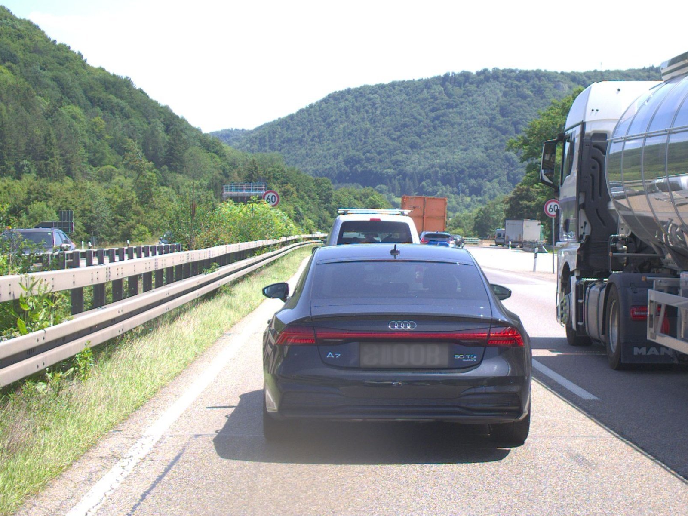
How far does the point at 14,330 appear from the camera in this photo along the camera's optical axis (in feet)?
38.7

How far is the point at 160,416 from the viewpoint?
12122 mm

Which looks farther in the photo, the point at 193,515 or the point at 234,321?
the point at 234,321

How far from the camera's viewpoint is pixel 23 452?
8.71 metres

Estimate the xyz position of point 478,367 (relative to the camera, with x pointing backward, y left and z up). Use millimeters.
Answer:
(-9325, -853, -689)

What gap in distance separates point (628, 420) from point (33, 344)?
484 centimetres

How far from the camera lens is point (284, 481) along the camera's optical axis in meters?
8.96

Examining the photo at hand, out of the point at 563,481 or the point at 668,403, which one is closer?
the point at 563,481

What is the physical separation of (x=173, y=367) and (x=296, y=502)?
6851mm

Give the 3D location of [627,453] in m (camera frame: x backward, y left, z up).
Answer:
(-10.21, -1.97, -1.35)

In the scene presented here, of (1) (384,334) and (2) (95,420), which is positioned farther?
(2) (95,420)

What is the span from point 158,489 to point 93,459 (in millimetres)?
1207

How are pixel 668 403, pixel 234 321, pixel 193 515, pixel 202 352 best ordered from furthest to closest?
pixel 234 321
pixel 202 352
pixel 668 403
pixel 193 515

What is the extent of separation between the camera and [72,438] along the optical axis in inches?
384

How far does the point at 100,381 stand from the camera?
12639mm

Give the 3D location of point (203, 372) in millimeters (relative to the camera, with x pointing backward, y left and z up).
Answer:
(-15789, 1504, -1213)

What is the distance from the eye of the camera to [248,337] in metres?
20.3

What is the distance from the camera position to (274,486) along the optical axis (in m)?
8.74

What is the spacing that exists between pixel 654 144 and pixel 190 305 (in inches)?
287

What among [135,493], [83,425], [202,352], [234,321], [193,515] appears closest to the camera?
[193,515]

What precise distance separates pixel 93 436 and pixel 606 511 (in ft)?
12.4

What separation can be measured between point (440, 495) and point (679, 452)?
2.43 m

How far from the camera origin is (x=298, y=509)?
26.6 ft
